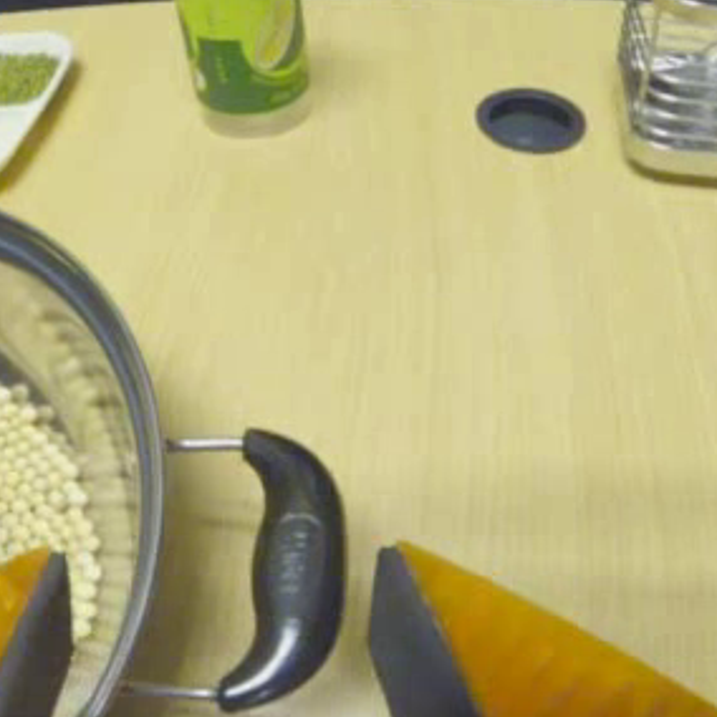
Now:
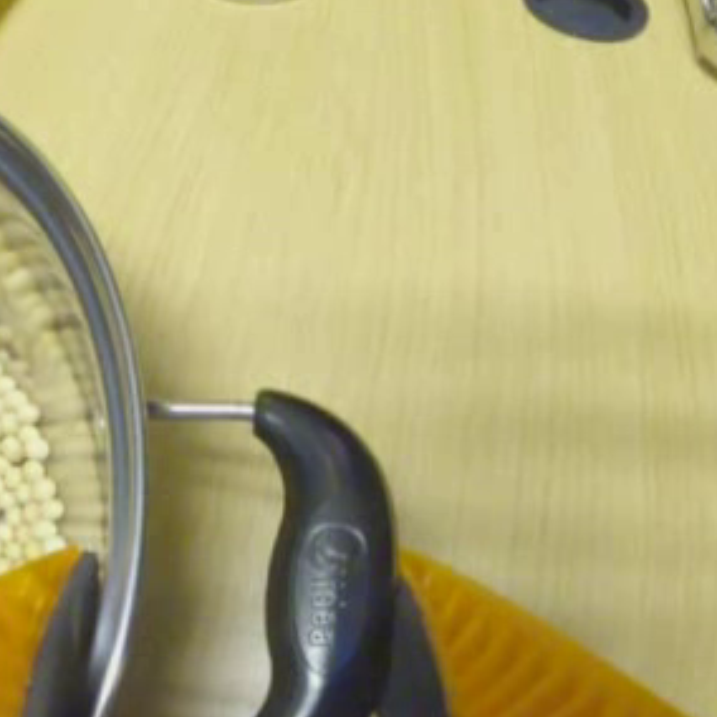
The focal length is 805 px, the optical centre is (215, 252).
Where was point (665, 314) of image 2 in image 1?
[596, 381]
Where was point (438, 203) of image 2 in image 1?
[403, 301]
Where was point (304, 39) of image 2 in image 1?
[291, 167]
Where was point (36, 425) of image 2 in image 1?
[76, 480]
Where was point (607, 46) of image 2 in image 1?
[548, 157]
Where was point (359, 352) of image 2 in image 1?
[342, 425]
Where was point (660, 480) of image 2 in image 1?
[593, 515]
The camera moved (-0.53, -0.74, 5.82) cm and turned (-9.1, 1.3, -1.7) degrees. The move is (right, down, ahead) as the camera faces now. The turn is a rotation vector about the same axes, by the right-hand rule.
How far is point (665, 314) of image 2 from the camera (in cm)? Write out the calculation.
In image 1: (596, 381)
Lens distortion: too large to triangulate
Depth by eye ≈ 22.2 cm
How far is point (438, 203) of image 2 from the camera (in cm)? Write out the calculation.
In image 1: (403, 301)
Lens distortion: too large to triangulate
Depth by eye ≈ 26.2 cm
